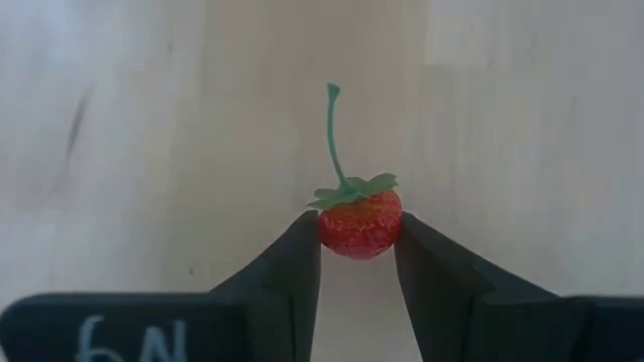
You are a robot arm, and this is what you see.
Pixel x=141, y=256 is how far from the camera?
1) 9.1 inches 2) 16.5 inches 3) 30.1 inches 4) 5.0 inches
4) 5.0 inches

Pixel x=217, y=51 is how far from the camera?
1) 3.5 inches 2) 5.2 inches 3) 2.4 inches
2) 5.2 inches

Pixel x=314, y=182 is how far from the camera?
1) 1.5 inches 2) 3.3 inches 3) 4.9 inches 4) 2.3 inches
3) 4.9 inches

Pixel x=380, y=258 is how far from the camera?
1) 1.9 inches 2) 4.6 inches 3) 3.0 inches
2) 4.6 inches

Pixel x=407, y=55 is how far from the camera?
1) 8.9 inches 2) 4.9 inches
2) 4.9 inches

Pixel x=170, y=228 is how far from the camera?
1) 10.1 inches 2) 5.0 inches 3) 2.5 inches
2) 5.0 inches

